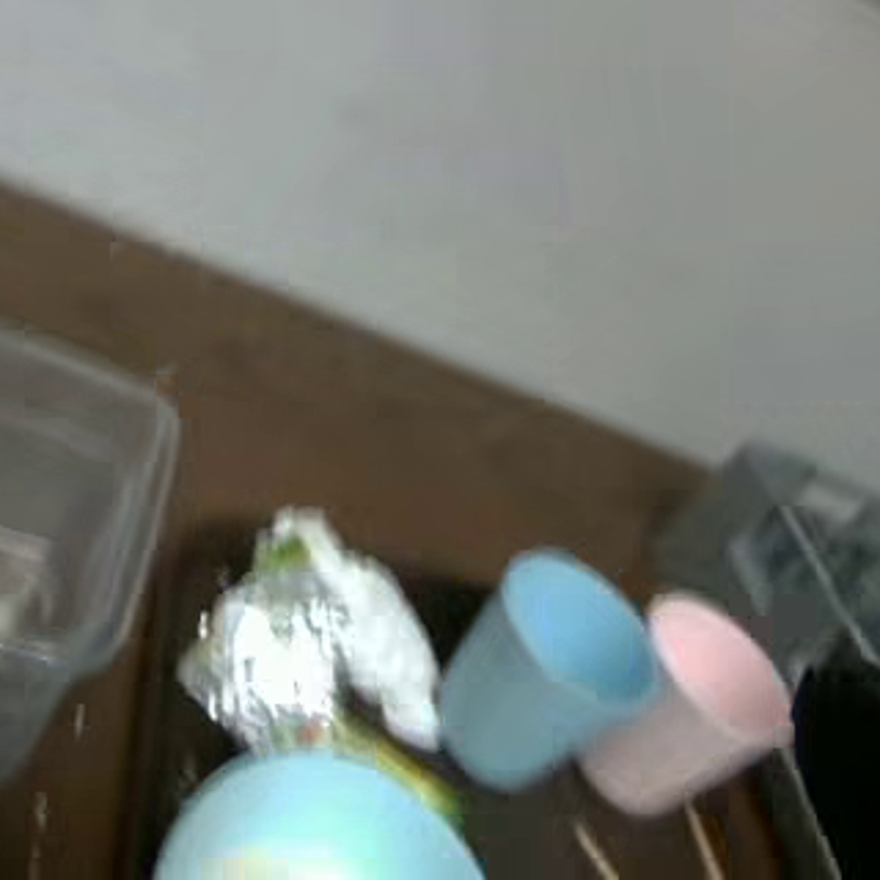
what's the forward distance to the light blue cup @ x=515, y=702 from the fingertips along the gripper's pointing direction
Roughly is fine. 20 centimeters
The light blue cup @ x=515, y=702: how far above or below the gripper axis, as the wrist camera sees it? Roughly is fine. 20 centimeters down
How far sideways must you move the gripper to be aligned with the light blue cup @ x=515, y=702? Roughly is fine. 5 centimeters to the right
